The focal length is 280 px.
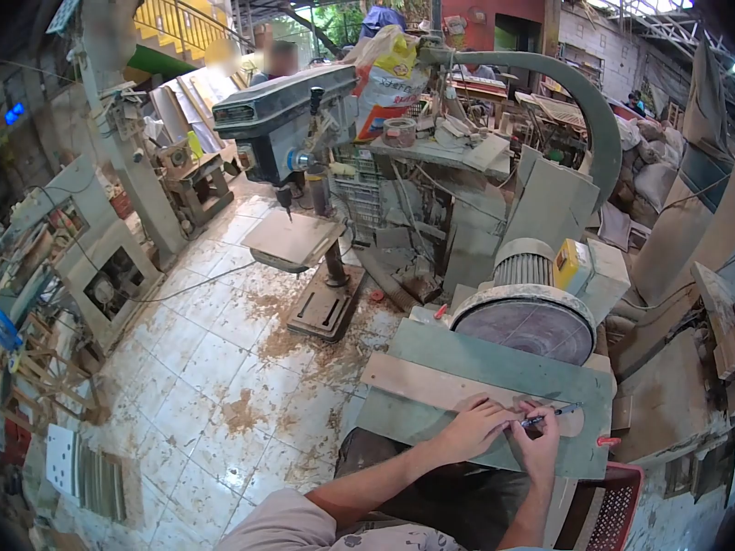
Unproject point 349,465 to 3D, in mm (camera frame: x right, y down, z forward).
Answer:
(-42, 430, 535)

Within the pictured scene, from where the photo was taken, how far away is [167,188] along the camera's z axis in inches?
65.23

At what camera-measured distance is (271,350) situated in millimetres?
1197

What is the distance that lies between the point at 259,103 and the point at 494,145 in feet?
2.661

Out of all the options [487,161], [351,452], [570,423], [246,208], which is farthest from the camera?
[246,208]

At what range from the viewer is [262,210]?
1.990 metres

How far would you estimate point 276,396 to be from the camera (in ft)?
3.408

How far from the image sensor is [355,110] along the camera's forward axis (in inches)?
38.47

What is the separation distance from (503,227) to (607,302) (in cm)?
70.0

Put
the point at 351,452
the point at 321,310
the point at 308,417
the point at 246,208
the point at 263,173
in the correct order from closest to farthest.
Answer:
the point at 351,452 < the point at 263,173 < the point at 308,417 < the point at 321,310 < the point at 246,208

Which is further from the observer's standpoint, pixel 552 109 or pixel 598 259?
pixel 552 109

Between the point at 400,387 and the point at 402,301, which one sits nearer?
the point at 400,387

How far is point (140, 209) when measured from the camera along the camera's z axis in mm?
1485

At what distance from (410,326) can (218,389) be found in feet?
3.221

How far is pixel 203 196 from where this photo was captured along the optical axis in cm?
202.6

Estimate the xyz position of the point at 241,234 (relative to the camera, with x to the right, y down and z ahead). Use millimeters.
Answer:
(-872, -290, 1803)

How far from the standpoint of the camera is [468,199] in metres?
1.093

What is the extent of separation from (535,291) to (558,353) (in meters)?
0.175

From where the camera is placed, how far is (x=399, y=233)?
1.461 m

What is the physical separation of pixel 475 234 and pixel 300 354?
2.990 feet

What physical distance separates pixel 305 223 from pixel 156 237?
4.468ft

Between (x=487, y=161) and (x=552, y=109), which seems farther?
(x=552, y=109)

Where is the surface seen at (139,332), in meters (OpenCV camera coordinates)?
(-1.327, 0.321, 1.224)
